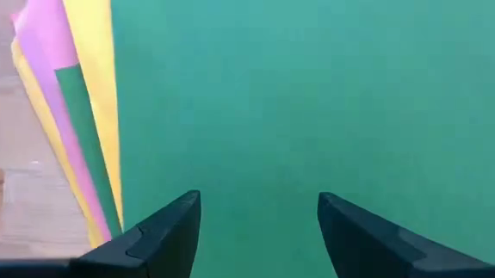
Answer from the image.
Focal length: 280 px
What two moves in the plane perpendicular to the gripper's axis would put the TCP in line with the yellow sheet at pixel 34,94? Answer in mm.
Aligning the claw with the yellow sheet at pixel 34,94 in the tool frame takes 132 mm left and 32 mm up.
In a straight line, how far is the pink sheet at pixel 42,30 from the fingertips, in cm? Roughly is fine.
The gap from the gripper tips to the pink sheet at pixel 42,30 is around 17 cm.
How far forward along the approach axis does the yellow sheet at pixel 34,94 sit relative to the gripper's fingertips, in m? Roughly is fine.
Along the tool axis, the yellow sheet at pixel 34,94 sits beyond the tool tip by 0.07 m.
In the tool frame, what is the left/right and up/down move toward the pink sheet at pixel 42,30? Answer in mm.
The in-plane displacement from the gripper axis to the pink sheet at pixel 42,30 amounts to 127 mm left and 68 mm up.
